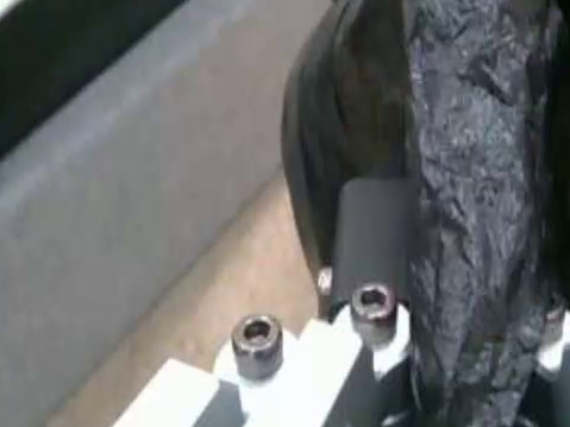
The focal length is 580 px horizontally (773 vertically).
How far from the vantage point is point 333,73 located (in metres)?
0.15

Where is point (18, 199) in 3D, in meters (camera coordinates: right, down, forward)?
(-0.178, -0.008, 0.427)

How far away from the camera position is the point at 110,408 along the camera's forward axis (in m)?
0.53

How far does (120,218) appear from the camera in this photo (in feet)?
1.65

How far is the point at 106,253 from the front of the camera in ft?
1.66

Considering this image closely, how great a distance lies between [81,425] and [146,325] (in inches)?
3.25

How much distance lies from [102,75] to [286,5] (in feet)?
0.67

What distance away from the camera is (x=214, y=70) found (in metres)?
0.54

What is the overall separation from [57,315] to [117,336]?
0.233 feet

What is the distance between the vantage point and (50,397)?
1.687 ft

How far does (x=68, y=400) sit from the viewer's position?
21.10 inches

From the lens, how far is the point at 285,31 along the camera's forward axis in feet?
2.00

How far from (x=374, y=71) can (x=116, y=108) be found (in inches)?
14.21

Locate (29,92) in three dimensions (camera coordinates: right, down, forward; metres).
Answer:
(-0.173, -0.064, 0.428)

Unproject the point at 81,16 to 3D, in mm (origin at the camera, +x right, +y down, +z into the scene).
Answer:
(-145, -108, 440)

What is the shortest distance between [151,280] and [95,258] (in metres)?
0.07

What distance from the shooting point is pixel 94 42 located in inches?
17.96
